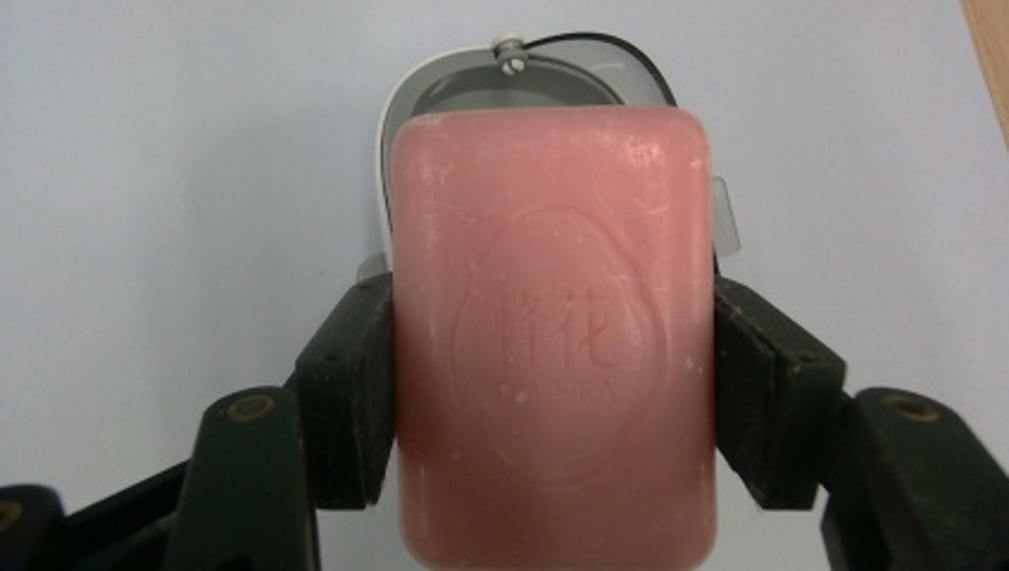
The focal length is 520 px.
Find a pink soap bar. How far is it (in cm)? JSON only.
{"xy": [550, 220], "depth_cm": 7.8}
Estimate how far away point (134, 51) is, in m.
0.193
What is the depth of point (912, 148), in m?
0.207
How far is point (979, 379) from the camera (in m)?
0.196
